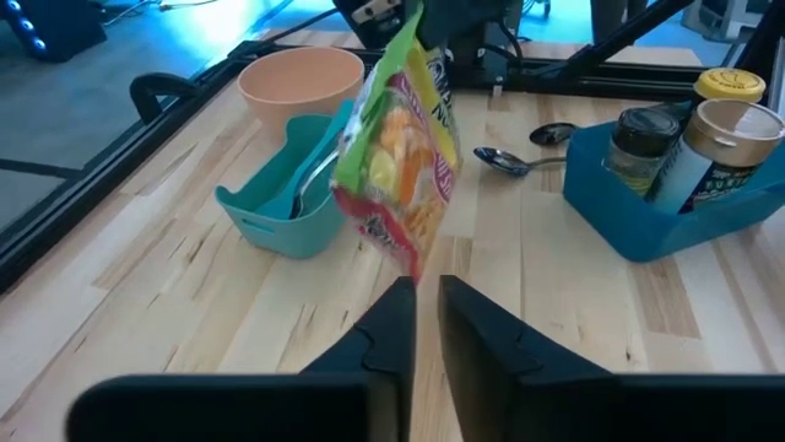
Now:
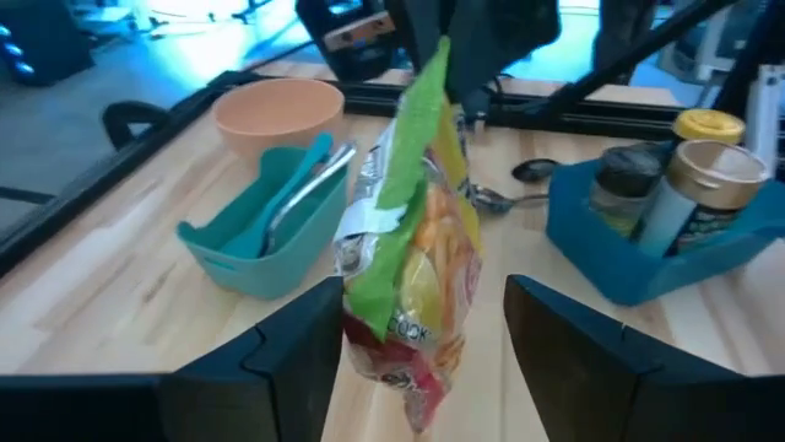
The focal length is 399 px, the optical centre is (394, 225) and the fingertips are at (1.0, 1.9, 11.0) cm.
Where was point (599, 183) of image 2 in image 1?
[616, 144]
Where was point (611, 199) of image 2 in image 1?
[628, 159]
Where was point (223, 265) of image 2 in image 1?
[259, 226]
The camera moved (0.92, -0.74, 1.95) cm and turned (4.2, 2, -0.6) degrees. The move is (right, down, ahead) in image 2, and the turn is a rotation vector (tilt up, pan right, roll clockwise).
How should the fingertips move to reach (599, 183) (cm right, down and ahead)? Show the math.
Match in image 1: (616, 144)
Lens distortion: small
With the camera's turn undone = (616, 144) rotated by (-4.2, -2, 0.6) degrees = (596, 177)
Shift in y = 177 - 183 = -6 px, too small to triangulate
Estimated depth ~ 32.0 cm
Right of the camera = (x - centre x) * depth / focal length = (599 - 394) * 32.0 / 399 = 16.4 cm
Down from the camera = (y - centre y) * depth / focal length = (183 - 225) * 32.0 / 399 = -3.4 cm
Offset = (right, down, depth) - fingertips = (16.4, -3.4, 32.0) - (1.0, 1.9, 11.0) = (15.4, -5.3, 21.0) cm
Would the fingertips close on that exact spot? no
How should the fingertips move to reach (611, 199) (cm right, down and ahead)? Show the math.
Match in image 1: (628, 159)
Lens distortion: small
With the camera's turn undone = (628, 159) rotated by (-4.2, -2, 0.6) degrees = (608, 192)
Shift in y = 192 - 199 = -7 px, too small to triangulate
Estimated depth ~ 31.6 cm
Right of the camera = (x - centre x) * depth / focal length = (611 - 394) * 31.6 / 399 = 17.2 cm
Down from the camera = (y - centre y) * depth / focal length = (199 - 225) * 31.6 / 399 = -2.1 cm
Offset = (right, down, depth) - fingertips = (17.2, -2.1, 31.6) - (1.0, 1.9, 11.0) = (16.2, -4.0, 20.6) cm
Would the fingertips close on that exact spot? no
